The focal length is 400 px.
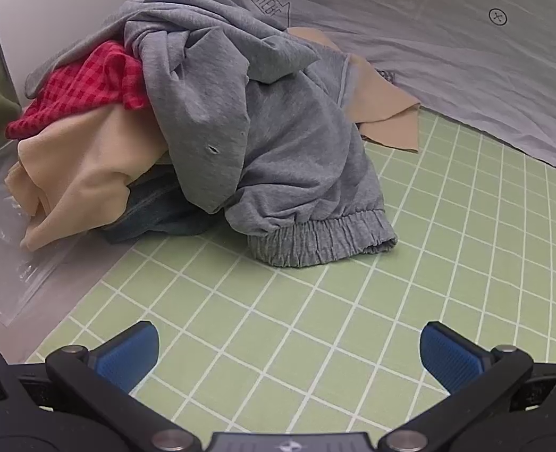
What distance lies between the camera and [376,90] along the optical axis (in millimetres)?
557

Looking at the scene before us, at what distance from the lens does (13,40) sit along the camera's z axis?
41.6cm

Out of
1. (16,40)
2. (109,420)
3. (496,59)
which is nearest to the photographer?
(109,420)

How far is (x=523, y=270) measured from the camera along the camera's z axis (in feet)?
1.164

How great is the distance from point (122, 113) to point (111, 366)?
0.259 m

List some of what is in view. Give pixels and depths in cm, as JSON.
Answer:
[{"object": "green checked bench", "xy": [343, 296], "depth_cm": 33.6}]

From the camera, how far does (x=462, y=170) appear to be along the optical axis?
474 millimetres

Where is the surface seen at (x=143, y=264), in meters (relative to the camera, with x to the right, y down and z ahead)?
(-0.127, 0.036, 0.357)

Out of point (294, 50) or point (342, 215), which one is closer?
point (294, 50)

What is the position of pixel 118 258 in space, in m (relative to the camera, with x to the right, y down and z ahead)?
(-0.154, 0.031, 0.361)

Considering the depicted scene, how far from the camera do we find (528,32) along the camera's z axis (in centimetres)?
44.9

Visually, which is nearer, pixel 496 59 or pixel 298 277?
pixel 298 277

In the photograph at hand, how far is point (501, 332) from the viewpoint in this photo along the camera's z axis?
304 millimetres

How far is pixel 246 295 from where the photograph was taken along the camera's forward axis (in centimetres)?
33.6

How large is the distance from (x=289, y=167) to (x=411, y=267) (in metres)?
0.147

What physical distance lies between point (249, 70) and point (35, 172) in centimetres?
21.3

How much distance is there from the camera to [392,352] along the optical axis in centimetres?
29.6

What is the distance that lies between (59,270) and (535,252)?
0.502 metres
